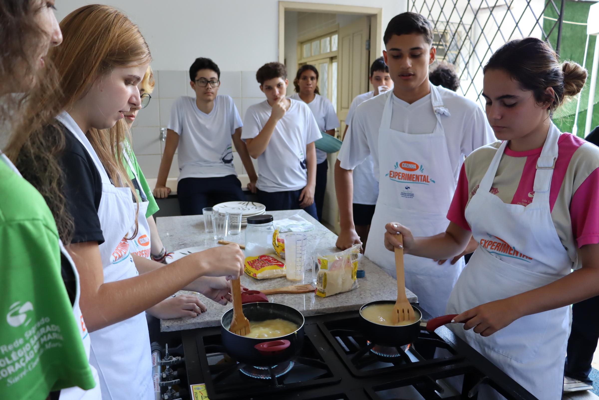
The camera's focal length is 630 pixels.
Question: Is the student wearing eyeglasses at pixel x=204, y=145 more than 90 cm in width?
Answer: no

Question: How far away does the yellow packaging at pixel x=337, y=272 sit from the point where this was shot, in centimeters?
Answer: 186.1 cm

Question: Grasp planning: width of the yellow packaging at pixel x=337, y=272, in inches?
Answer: 5.9 in

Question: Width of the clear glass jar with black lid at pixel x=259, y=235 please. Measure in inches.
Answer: 3.7 in

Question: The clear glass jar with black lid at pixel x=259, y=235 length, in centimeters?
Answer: 15.0 cm

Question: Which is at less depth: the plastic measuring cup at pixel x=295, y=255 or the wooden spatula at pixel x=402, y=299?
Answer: the wooden spatula

